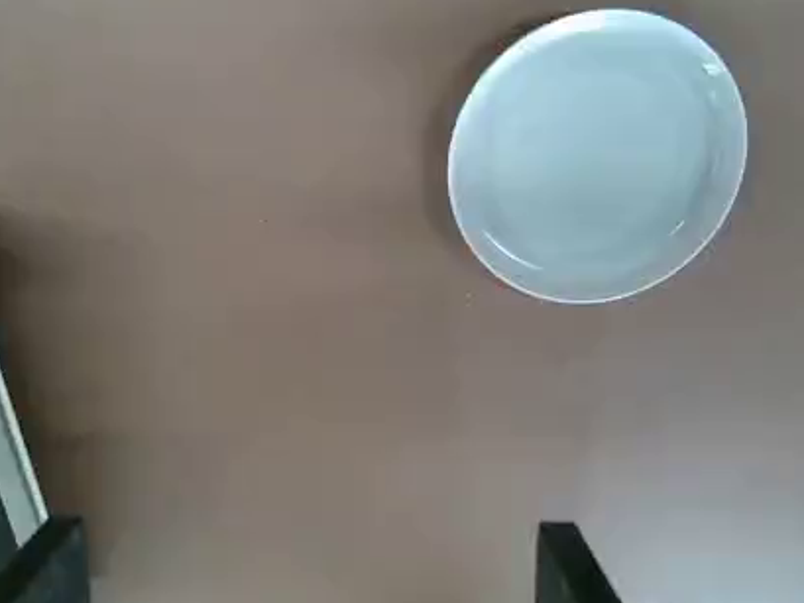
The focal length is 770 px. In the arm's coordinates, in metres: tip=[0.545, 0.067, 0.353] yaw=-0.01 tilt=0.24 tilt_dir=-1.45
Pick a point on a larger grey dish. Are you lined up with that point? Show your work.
Larger grey dish: pixel (598, 152)
Spot straight below the gripper: (336, 166)
Error right in the picture ~ 0.167 m
Error up in the picture ~ 0.010 m
Picture right, in the arm's axes = (cos(yaw), sin(yaw)) = (cos(-0.01), sin(-0.01)) = (1.000, -0.010)
Picture up, in the arm's axes = (-sin(yaw), cos(yaw)) = (0.010, 1.000)
Move = error right * picture right + error up * picture up = 0.167 * (1.000, -0.010) + 0.010 * (0.010, 1.000) = (0.167, 0.008) m
Goal = tip + move = (0.545, 0.067) + (0.167, 0.008) = (0.712, 0.075) m
Distance to move = sqrt(0.167**2 + 0.008**2) = 0.167 m
Lined up (within 0.02 m)? 0.167 >= 0.02, so no
